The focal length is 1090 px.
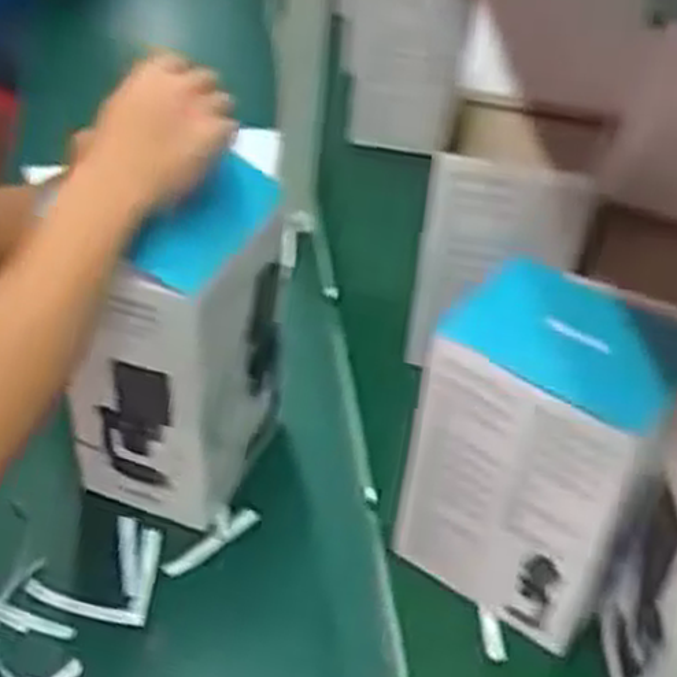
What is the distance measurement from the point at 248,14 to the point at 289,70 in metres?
0.146

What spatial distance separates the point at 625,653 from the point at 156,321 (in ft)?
1.313

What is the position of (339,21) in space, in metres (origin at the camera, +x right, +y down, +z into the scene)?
(0.000, -0.492, 1.732)

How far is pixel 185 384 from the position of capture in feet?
2.564

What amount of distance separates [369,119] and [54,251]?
0.740 meters

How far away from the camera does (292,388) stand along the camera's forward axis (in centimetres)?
102.1

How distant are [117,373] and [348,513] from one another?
23.1 cm

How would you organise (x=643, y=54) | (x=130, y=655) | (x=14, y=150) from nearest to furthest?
(x=130, y=655) < (x=643, y=54) < (x=14, y=150)

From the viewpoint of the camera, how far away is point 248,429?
35.75 inches

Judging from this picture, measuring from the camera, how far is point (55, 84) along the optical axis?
2.067 meters

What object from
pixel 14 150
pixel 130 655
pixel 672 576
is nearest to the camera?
pixel 672 576

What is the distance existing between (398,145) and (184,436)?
65.8 centimetres

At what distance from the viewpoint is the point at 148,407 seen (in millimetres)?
803

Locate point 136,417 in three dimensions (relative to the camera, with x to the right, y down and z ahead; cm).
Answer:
(-15.3, 5.9, 81.6)

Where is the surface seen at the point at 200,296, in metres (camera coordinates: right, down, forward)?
(-0.093, -0.028, 0.735)

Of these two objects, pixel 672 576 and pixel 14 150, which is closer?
pixel 672 576

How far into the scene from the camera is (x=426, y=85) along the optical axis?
131.0 centimetres

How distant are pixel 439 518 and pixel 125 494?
257mm

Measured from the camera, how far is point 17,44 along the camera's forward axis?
203.0 cm

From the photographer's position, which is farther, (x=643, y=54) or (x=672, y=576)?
(x=643, y=54)

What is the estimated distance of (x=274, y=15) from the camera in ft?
6.267

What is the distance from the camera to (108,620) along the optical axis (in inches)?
31.43
